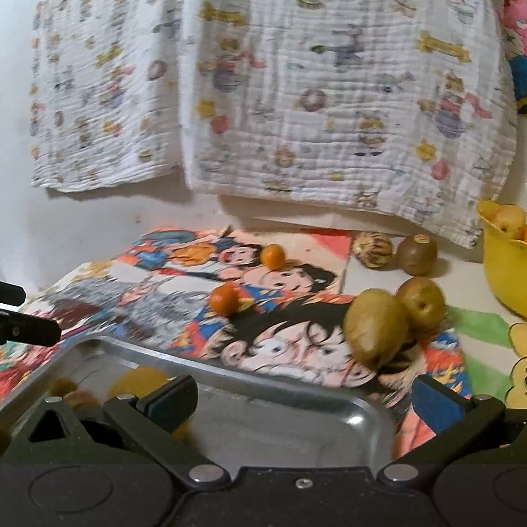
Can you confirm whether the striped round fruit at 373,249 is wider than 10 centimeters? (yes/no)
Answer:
No
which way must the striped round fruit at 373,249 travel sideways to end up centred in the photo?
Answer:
Left
